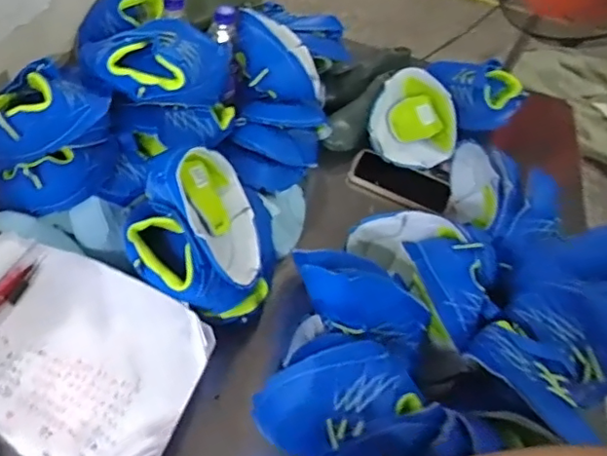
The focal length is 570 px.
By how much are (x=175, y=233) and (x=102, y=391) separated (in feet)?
0.652

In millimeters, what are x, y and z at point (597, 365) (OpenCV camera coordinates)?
(324, 150, 717)

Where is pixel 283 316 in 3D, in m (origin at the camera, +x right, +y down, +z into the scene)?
(-0.030, 0.112, 0.755)

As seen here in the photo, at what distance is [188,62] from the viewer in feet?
2.125

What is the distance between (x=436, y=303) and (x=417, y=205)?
0.874 ft

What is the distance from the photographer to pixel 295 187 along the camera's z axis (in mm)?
886

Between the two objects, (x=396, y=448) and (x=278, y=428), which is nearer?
(x=396, y=448)

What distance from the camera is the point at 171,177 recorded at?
1.868 feet

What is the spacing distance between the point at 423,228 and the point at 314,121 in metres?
0.226

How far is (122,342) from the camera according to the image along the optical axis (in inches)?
23.26

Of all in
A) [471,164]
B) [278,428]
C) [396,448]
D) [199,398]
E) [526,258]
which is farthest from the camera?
[471,164]

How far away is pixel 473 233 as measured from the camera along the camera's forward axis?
792mm

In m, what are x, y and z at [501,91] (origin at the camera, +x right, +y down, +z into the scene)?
(0.341, -0.243, 1.031)

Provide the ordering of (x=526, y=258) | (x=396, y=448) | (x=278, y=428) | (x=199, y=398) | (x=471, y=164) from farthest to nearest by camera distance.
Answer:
(x=471, y=164) → (x=526, y=258) → (x=199, y=398) → (x=278, y=428) → (x=396, y=448)

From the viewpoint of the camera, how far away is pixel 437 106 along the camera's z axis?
3.324 feet

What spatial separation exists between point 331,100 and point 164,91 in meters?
0.420

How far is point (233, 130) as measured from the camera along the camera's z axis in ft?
2.600

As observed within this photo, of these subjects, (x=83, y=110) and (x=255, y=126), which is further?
(x=255, y=126)

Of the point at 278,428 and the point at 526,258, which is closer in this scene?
the point at 278,428

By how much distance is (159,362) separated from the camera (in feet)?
1.933

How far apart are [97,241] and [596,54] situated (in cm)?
234.6

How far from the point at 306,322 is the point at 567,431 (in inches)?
11.45

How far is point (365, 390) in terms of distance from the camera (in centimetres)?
58.0
